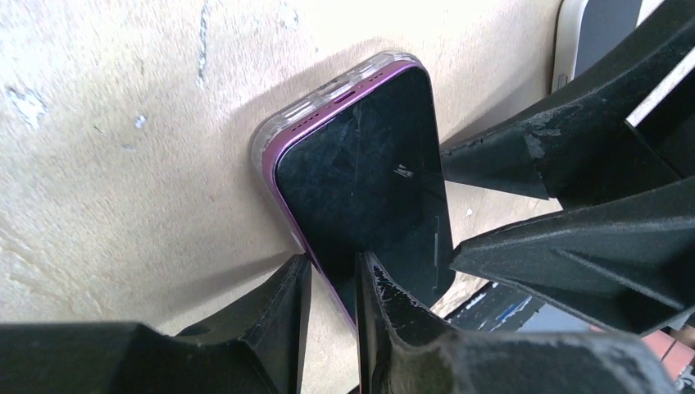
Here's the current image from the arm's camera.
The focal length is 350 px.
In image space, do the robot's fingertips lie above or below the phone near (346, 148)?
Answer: below
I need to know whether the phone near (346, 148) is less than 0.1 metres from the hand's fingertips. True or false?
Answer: true
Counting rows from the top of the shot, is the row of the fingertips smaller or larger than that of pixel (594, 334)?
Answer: smaller
